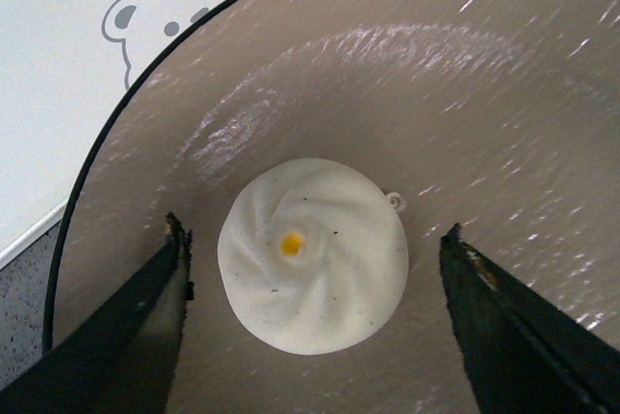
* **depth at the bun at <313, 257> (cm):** 11.9
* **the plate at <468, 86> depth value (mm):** 146
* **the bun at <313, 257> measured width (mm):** 54
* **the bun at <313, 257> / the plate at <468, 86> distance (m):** 0.080
